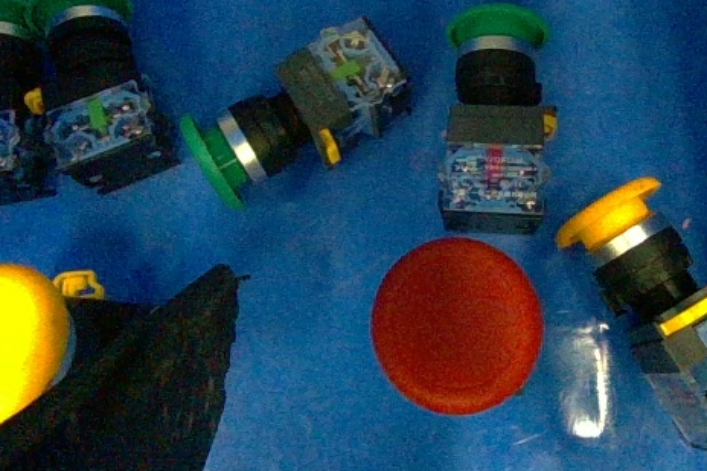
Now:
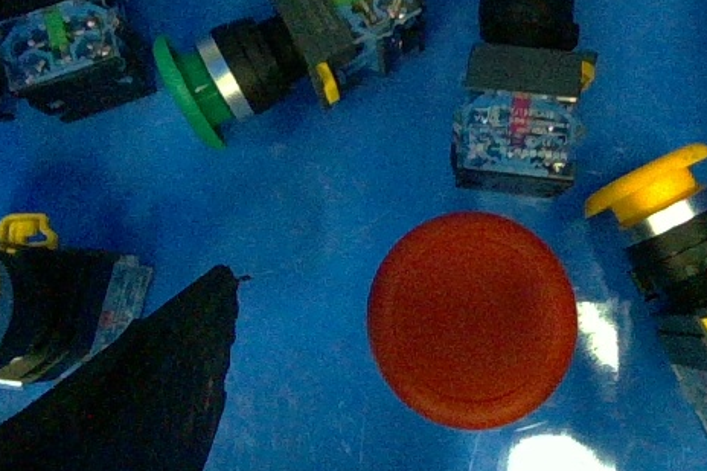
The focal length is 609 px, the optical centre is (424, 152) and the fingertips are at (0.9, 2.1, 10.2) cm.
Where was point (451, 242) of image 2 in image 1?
[438, 260]
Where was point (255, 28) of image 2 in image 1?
[265, 103]
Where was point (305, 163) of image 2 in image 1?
[312, 218]
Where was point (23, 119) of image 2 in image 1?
[65, 194]
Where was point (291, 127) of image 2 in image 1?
[299, 187]
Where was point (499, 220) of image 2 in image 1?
[479, 244]
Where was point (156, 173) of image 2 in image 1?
[183, 233]
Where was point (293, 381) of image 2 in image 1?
[308, 410]
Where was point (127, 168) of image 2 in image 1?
[158, 230]
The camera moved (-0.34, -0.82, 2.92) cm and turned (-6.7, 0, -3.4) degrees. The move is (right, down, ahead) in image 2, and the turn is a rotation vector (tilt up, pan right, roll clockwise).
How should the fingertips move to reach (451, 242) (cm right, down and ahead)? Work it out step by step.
Same point in image 1: (438, 260)
Lens distortion: small
With the camera's turn undone = (438, 260) rotated by (6.7, 0, 3.4) degrees = (434, 188)
Disparity in y = 188 - 242 = -54 px
Pixels from centre = 188 - 152 = 36 px
Depth = (focal length * move down - pixels from centre * move ahead) / disparity = (609 * (-0.82) - 36 * 2.92) / (-54) = (-499.38 - 105.12) / (-54) = -604.5 / (-54) = 11.2 cm
Right of the camera = (x - centre x) * depth / focal length = (451 - 424) * 11.2 / 609 = 0.5 cm
Down from the camera = (y - centre y) * depth / focal length = (242 - 152) * 11.2 / 609 = 1.7 cm
Offset = (right, down, depth) - fingertips = (0.5, 1.7, 11.2) - (0.9, 2.1, 10.2) = (-0.4, -0.4, 1.0) cm
Between the fingers? maybe
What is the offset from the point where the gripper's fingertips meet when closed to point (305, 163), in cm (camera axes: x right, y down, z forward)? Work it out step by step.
Same point in image 1: (312, 218)
Lens distortion: small
With the camera's turn undone = (312, 218) rotated by (6.7, 0, 3.4) degrees = (311, 140)
Disparity in y = 140 - 163 = -23 px
Pixels from centre = 140 - 152 = -12 px
Depth = (focal length * move down - pixels from centre * move ahead) / disparity = (609 * (-0.82) - (-12) * 2.92) / (-23) = (-499.38 - (-35.04)) / (-23) = -464.34 / (-23) = 20.2 cm
Right of the camera = (x - centre x) * depth / focal length = (305 - 424) * 20.2 / 609 = -3.9 cm
Down from the camera = (y - centre y) * depth / focal length = (163 - 152) * 20.2 / 609 = 0.4 cm
Offset = (right, down, depth) - fingertips = (-3.9, 0.4, 20.2) - (0.9, 2.1, 10.2) = (-4.8, -1.7, 10.0) cm
Between the fingers? no
